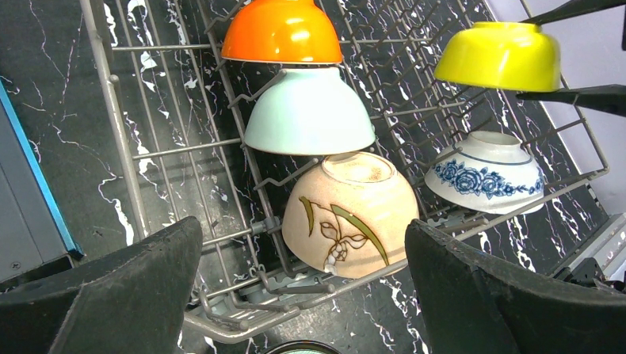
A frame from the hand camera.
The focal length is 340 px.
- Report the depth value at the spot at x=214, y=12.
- Approximately 0.414 metres
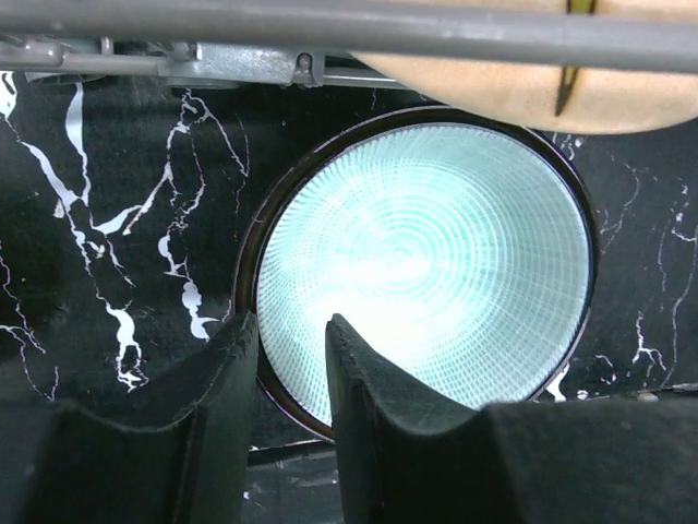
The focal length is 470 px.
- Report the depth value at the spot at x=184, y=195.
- Approximately 0.194 metres
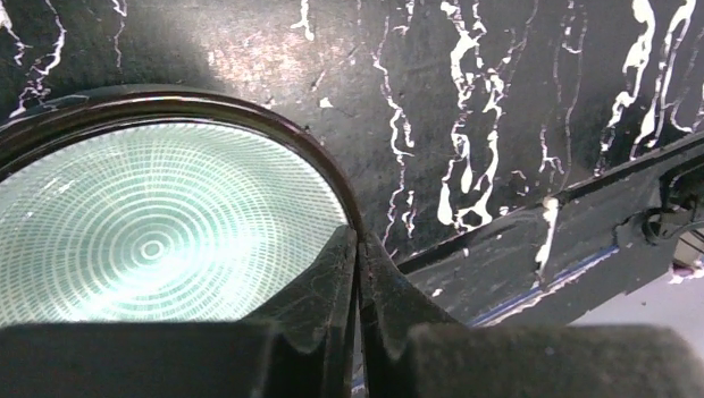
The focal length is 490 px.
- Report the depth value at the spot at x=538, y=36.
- Approximately 0.247 metres
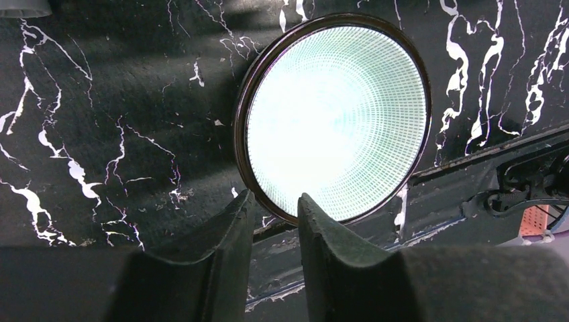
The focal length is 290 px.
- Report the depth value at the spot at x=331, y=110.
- Approximately 0.196 metres
